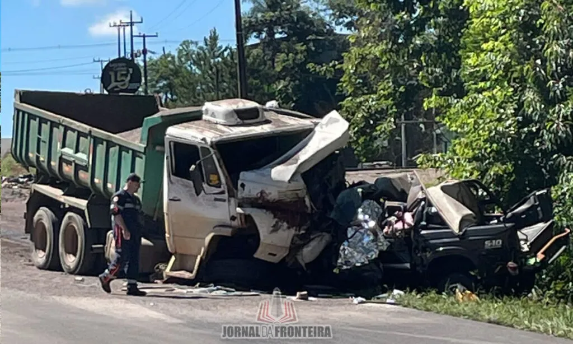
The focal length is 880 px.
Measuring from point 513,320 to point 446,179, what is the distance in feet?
20.4

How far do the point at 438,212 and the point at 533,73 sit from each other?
3.13 m

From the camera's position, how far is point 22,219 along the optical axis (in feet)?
79.3

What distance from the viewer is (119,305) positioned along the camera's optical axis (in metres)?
11.0

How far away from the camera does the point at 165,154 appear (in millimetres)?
13039

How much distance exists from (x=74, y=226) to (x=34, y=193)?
6.65 feet

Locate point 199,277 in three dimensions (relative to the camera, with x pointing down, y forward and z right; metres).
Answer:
(1.57, 13.03, -1.30)

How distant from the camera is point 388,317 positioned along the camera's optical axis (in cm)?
1061

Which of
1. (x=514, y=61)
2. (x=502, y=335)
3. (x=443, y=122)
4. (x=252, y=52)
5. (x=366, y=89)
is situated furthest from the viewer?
(x=252, y=52)

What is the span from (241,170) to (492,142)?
15.3 ft

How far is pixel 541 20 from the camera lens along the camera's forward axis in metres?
13.9

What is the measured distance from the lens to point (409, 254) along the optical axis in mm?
12750

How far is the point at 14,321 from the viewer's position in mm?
9578

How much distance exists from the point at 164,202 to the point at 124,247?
1.10m

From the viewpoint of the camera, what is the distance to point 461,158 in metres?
15.8

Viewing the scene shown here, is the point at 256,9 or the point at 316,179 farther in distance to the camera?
the point at 256,9

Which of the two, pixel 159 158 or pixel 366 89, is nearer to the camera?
pixel 159 158

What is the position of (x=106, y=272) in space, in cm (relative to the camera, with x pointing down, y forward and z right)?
(139, 1218, -250)

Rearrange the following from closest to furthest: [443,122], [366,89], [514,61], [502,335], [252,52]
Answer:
1. [502,335]
2. [514,61]
3. [443,122]
4. [366,89]
5. [252,52]

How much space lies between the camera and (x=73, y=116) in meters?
16.6

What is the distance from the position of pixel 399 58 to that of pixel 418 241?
9.97 metres

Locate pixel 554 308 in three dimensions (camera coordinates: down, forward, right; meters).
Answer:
(1.83, 11.79, 3.61)

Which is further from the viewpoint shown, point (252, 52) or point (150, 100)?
point (252, 52)
